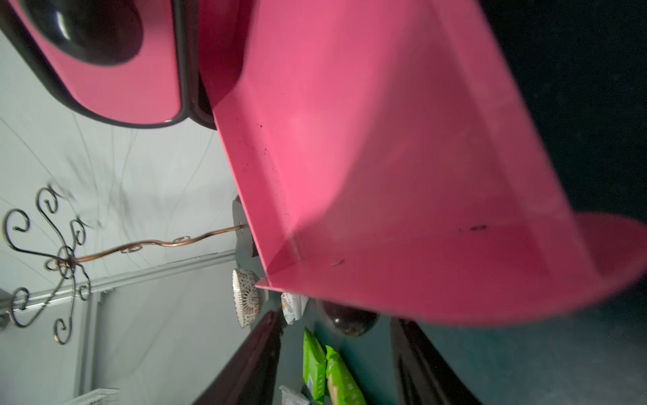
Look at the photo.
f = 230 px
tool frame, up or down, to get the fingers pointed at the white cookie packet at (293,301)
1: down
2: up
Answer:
1
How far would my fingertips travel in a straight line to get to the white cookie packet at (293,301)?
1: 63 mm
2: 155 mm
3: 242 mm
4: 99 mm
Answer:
3
